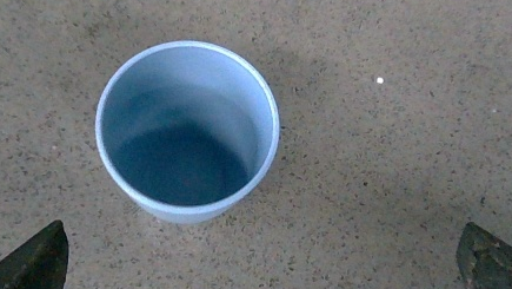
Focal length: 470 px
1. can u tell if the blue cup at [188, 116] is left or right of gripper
For the blue cup at [188, 116], it's left.
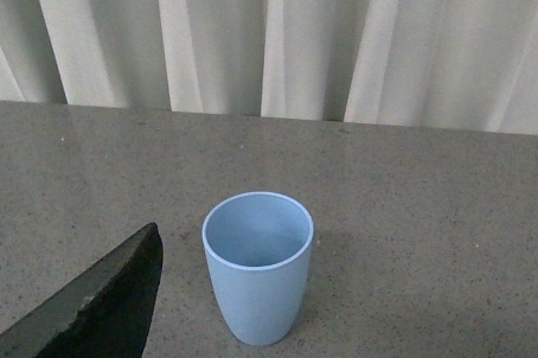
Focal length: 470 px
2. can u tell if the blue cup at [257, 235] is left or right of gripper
For the blue cup at [257, 235], it's left.
